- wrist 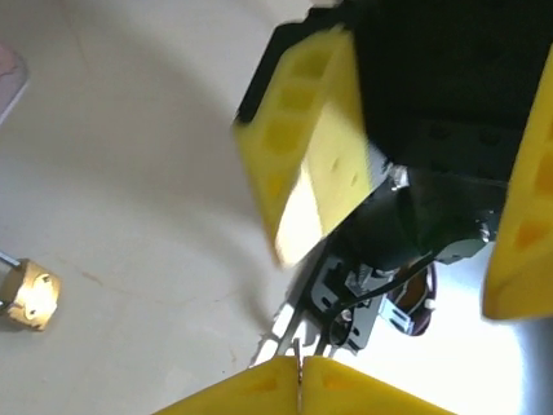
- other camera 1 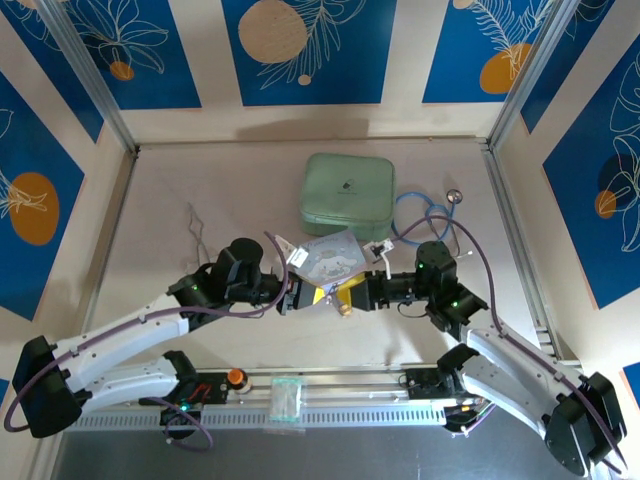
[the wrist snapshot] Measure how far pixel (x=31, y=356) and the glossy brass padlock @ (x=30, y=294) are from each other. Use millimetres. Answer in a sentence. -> It comes to 34 millimeters.
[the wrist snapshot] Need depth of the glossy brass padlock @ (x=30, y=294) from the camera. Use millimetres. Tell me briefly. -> Estimated at 257 millimeters.
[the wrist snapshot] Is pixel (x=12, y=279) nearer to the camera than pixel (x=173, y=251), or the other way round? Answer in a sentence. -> I'd say pixel (x=12, y=279).
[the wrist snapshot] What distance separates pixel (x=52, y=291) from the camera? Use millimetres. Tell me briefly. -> About 271 millimeters.
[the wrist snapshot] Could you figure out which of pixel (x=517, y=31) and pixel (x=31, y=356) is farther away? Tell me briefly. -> Looks like pixel (x=31, y=356).
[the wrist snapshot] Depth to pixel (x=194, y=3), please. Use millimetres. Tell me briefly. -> Maybe 452 millimeters.
